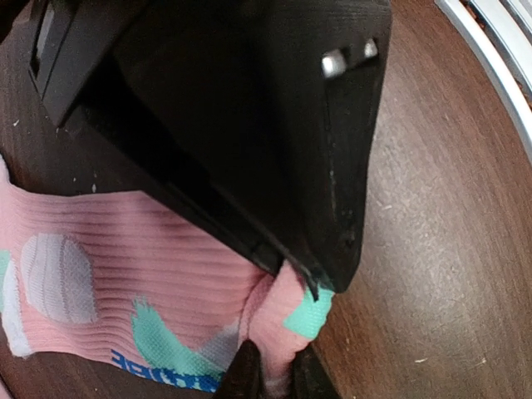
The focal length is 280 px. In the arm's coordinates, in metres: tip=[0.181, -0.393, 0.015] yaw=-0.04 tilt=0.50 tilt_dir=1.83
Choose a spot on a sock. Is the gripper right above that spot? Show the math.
Sock: pixel (113, 282)
Where the gripper would land: (276, 352)
Gap right in the picture ≈ -0.072 m
Gap up in the picture ≈ 0.020 m
Picture right, in the arm's axes = (cos(yaw), sin(yaw)) = (cos(-0.04), sin(-0.04)) = (0.999, -0.040)
Picture up, in the arm's axes = (-sin(yaw), cos(yaw)) = (0.040, 0.999)
Move = gap right · picture right + gap up · picture up = -0.072 · (0.999, -0.040) + 0.020 · (0.040, 0.999) = (-0.071, 0.023) m
Target = tip + move = (0.181, -0.393) + (-0.071, 0.023) = (0.110, -0.370) m
Length of the move = √((-0.071)² + 0.023²) = 0.075 m
Lined up (within 0.02 m)? 0.075 ≥ 0.02, so no
